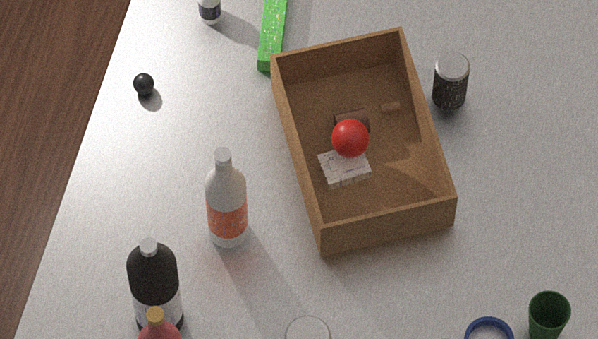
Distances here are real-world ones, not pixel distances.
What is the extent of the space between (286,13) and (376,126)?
1.017 ft

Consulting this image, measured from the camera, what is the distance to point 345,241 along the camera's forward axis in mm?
3608

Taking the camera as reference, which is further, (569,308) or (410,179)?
(410,179)

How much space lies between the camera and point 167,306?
135.43 inches

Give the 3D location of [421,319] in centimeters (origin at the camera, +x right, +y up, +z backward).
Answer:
(22.5, -27.6, -357.9)

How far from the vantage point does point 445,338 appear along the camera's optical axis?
3.56 meters

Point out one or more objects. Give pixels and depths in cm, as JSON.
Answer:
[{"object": "bottle", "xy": [154, 282], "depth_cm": 334.9}]

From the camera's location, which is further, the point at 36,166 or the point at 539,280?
the point at 36,166

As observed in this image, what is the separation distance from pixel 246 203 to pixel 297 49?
1.128 ft

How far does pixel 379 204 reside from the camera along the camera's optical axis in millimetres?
3687

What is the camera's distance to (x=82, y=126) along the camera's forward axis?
4.53 metres

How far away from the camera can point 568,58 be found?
3839 millimetres

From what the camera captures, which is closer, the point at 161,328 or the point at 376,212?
the point at 161,328

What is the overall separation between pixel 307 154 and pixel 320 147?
0.03 m

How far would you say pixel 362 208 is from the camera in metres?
3.68

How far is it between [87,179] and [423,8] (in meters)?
0.76

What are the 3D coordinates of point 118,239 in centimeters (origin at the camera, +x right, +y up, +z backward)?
(-33.9, -13.1, -365.7)

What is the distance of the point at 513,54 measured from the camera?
12.614 feet
